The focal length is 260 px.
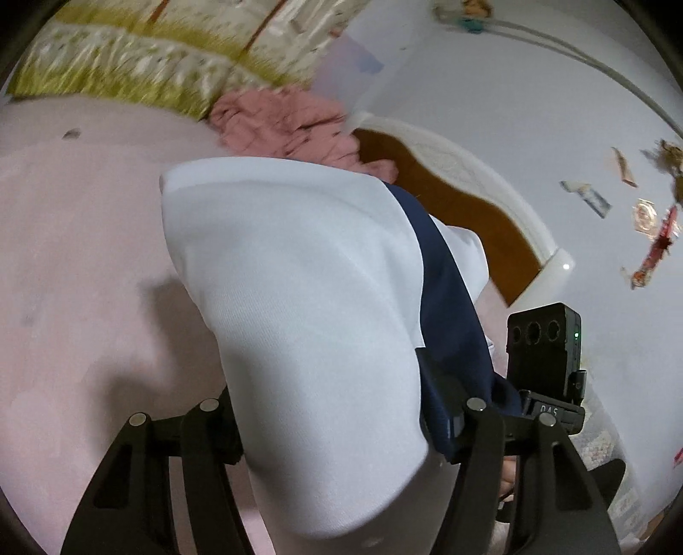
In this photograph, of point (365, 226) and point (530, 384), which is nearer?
point (365, 226)

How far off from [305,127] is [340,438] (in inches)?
44.99

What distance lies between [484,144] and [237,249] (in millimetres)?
1373

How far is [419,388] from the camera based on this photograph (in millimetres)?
85

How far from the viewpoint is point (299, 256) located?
0.287ft

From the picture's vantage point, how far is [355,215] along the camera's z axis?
0.109m

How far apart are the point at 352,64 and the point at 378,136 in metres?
0.500

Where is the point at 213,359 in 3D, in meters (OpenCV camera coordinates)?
(-0.142, 0.083, 0.261)

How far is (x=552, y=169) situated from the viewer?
82.9 cm

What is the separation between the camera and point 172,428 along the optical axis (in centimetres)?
6.6

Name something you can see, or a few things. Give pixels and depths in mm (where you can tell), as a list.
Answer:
- pink bedsheet (86,256)
- white-and-navy garment (299,278): 83 mm

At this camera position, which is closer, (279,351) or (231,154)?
(279,351)

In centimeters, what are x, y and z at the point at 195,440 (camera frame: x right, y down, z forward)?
(-4.2, 4.5, 5.8)

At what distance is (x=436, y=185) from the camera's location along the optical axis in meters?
1.132

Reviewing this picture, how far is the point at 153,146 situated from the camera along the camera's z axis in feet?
1.698

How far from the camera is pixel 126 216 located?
31.5 cm

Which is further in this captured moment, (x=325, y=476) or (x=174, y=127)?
(x=174, y=127)

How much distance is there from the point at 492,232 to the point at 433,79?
3.347 feet
